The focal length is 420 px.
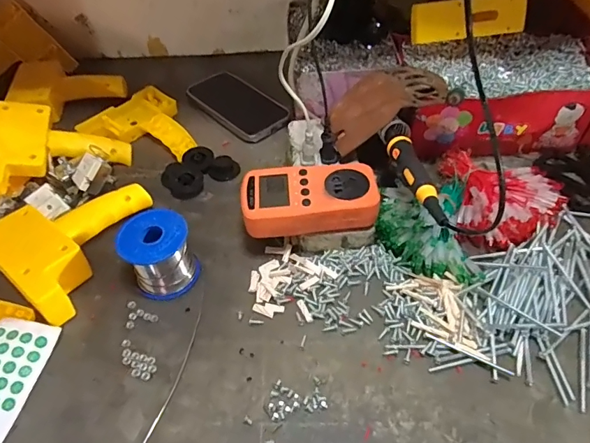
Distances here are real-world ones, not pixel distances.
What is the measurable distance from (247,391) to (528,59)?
1.630 feet

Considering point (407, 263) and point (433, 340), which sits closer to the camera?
point (433, 340)

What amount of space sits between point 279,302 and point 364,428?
4.99 inches

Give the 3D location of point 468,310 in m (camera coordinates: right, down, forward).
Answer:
(0.152, 0.078, 0.376)

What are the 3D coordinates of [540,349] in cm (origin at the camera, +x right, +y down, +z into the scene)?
(20.2, 10.6, 35.7)

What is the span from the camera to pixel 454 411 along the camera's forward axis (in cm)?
33.2

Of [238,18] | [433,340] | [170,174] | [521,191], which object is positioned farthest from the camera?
[238,18]

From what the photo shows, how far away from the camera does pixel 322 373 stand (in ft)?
1.15

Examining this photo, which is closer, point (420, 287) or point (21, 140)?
point (420, 287)

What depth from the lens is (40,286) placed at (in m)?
0.37

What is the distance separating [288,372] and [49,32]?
643mm

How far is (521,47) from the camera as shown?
0.53m

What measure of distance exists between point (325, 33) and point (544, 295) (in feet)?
1.35

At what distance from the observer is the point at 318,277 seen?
1.331ft

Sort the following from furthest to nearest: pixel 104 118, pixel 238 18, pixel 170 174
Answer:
pixel 238 18 > pixel 104 118 > pixel 170 174

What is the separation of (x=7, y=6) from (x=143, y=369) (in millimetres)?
582

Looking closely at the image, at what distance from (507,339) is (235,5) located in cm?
57.8

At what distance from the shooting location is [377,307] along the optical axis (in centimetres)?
38.8

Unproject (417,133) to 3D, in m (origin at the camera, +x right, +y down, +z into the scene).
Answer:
(0.141, -0.101, 0.492)

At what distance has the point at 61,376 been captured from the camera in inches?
13.84

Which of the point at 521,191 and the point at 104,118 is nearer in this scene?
the point at 521,191

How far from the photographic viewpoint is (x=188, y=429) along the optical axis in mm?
325

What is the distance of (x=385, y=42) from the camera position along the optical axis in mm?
550
